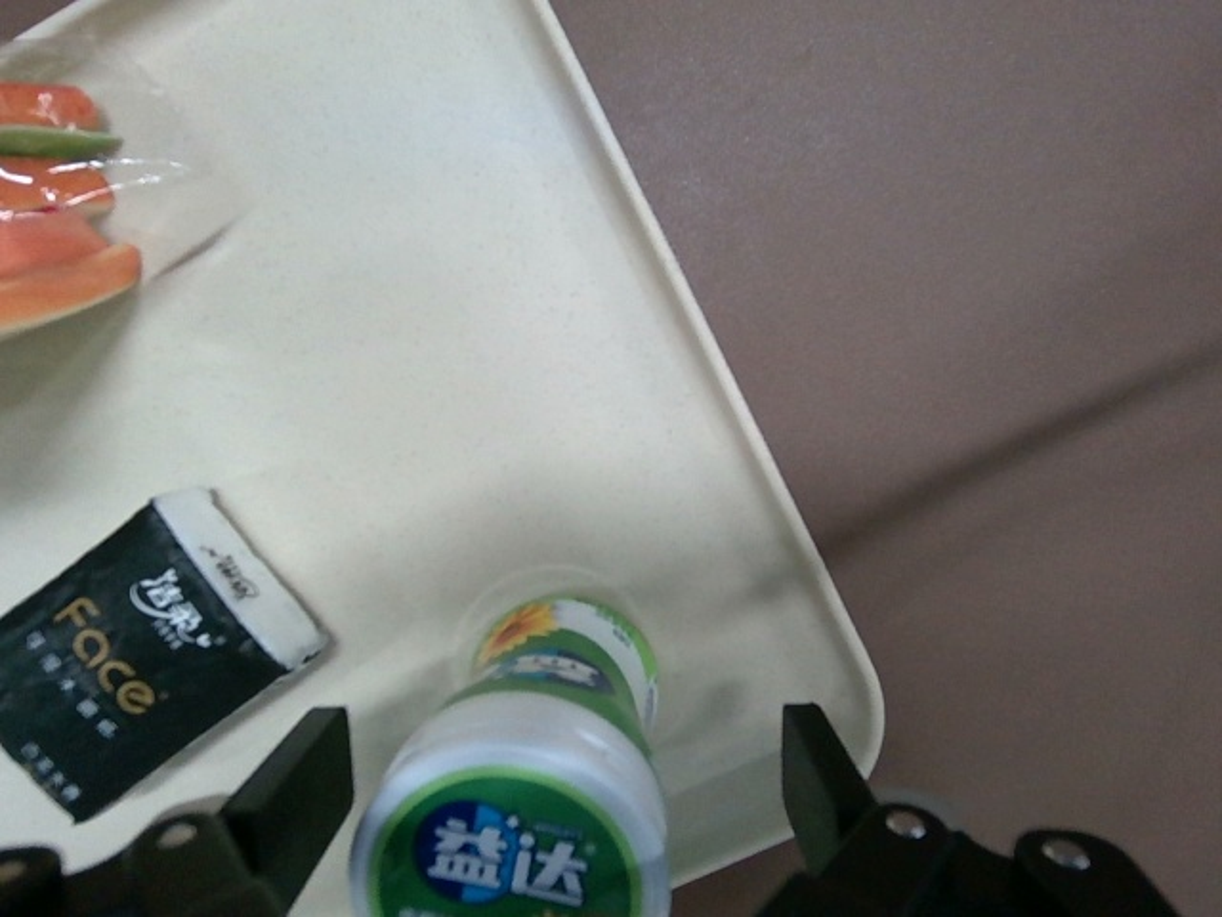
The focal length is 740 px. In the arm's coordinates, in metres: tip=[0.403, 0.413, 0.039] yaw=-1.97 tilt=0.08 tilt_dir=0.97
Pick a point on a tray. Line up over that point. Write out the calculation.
Tray: at (440, 373)
Going straight down, the gripper lands at: (573, 712)
Offset right in the picture ≈ -0.039 m
Offset up in the picture ≈ 0.072 m
Picture right, in the arm's axes = (cos(yaw), sin(yaw)) = (cos(-1.97), sin(-1.97)) = (-0.389, -0.921)
Picture up, in the arm's axes = (-sin(yaw), cos(yaw)) = (0.921, -0.389)
Move = offset right * picture right + offset up * picture up = -0.039 * (-0.389, -0.921) + 0.072 * (0.921, -0.389) = (0.081, 0.008) m
Target = tip + move = (0.403, 0.413) + (0.081, 0.008) = (0.484, 0.421) m
Distance to move = sqrt(0.081^2 + 0.008^2) = 0.081 m
Lined up before the move (within 0.02 m)? 0.081 >= 0.02, so no
